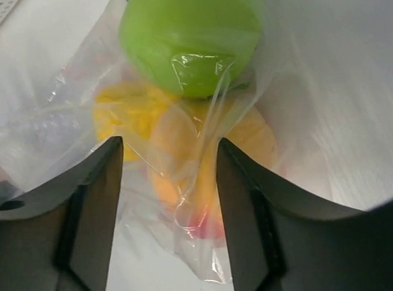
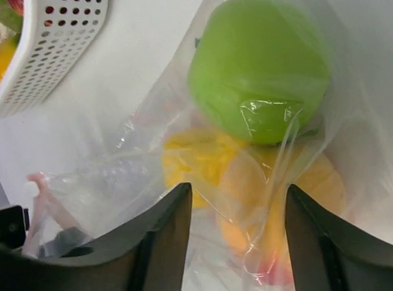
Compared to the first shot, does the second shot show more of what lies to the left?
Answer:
Yes
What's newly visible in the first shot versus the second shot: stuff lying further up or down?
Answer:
Down
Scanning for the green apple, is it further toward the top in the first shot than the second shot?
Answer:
Yes
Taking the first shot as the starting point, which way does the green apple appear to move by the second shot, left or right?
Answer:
Right
